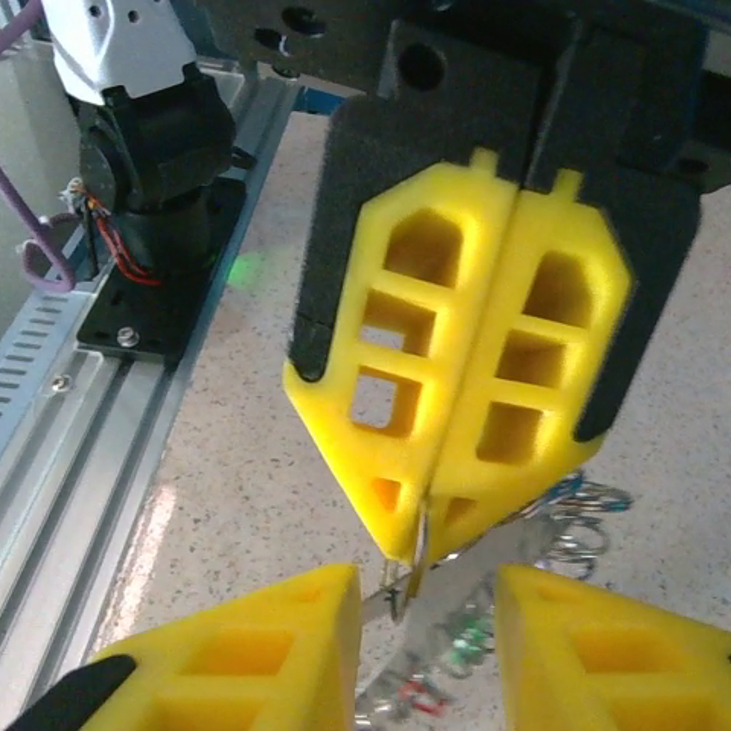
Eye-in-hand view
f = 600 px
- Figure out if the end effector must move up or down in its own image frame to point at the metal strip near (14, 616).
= down
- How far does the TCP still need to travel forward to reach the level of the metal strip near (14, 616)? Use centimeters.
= 14.7
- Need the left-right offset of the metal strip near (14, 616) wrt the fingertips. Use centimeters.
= left 20.9
